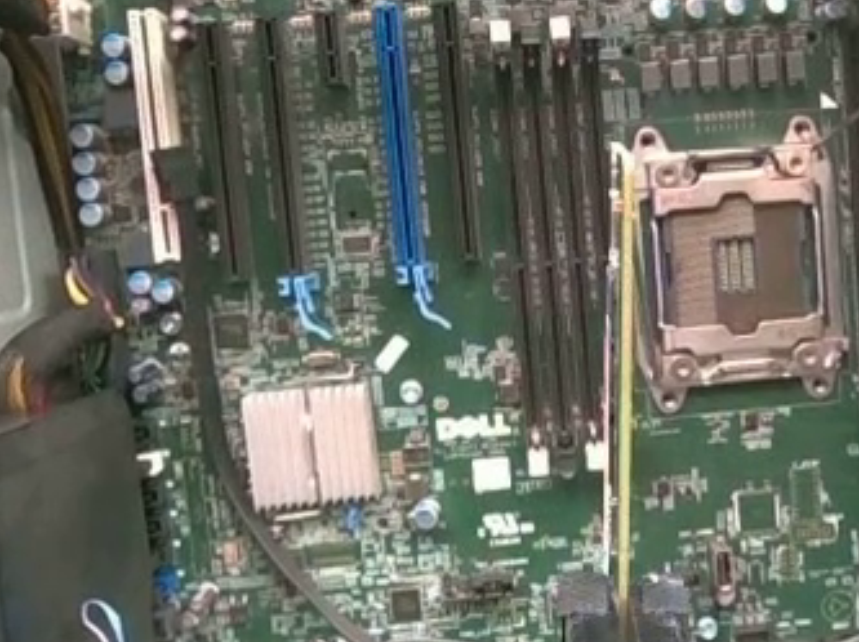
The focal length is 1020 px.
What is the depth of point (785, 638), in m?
0.386
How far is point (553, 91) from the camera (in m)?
0.364
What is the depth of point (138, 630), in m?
0.331
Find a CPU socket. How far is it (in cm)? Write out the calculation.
Position in the image: (741, 220)
Edge pixels: (730, 150), (746, 379)
Apparent size = √((746 − 730)² + (379 − 150)²) = 230 px
Actual size ≈ 8.3 cm
Depth = focal length × actual size ÷ apparent size = 1020 × 8.3 ÷ 230 = 36.8 cm
